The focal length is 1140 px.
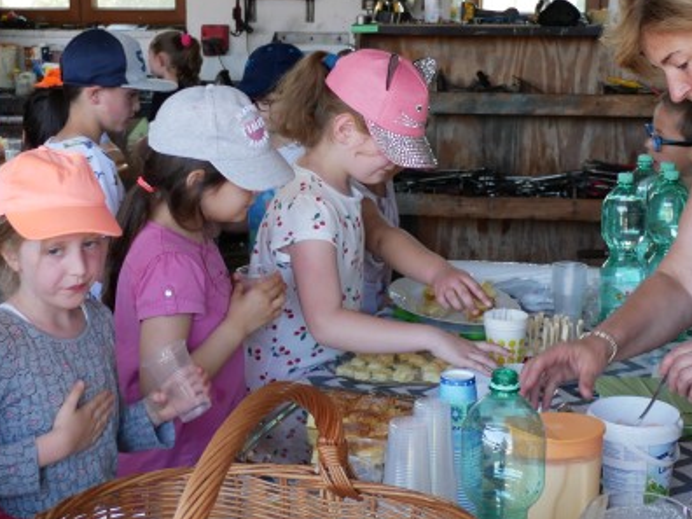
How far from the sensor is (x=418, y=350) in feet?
7.30

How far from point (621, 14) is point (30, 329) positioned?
1.17 metres

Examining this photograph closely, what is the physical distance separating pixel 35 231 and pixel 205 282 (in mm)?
483

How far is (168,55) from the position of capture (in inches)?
247

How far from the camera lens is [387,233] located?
112 inches

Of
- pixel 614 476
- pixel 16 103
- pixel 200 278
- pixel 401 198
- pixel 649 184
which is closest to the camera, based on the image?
pixel 614 476

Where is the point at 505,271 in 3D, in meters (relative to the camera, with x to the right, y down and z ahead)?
(0.42, 0.03, 3.02)

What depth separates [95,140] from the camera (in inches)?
144

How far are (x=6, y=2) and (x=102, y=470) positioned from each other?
6952mm

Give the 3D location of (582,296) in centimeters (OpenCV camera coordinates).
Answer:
(55, 8, 269)

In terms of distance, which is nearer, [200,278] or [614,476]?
[614,476]

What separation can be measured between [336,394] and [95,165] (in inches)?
60.3

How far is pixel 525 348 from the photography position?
2297 millimetres

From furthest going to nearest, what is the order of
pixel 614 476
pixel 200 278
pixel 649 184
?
pixel 649 184 > pixel 200 278 > pixel 614 476

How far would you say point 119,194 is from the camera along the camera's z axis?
3.35 m

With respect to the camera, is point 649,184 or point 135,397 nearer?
point 135,397

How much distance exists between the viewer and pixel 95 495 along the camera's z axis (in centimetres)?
131

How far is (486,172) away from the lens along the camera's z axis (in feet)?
15.5

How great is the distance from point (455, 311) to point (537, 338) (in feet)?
0.87

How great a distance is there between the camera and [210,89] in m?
2.33

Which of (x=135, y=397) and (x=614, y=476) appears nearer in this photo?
(x=614, y=476)

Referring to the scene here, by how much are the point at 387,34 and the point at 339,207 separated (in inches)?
101

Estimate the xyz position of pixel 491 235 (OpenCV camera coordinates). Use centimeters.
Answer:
(62, -11, 487)
